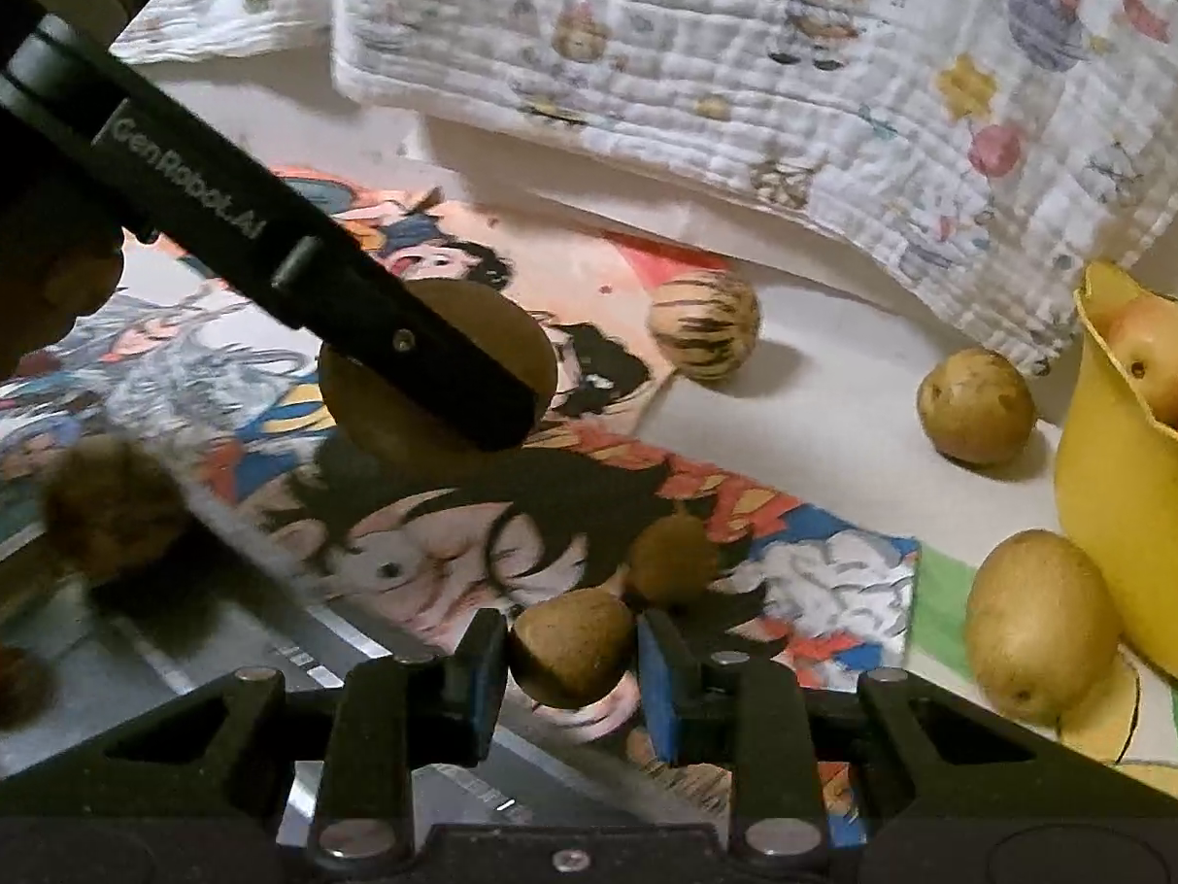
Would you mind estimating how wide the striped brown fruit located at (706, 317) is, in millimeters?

About 51 millimeters, judging by the image.

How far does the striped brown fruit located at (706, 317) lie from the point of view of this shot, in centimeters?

31.1 centimeters or so.

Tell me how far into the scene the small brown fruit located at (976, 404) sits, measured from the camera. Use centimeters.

Its depth is about 28.1 centimeters.

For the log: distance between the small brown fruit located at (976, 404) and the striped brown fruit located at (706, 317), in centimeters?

The distance is about 12.7 centimeters.

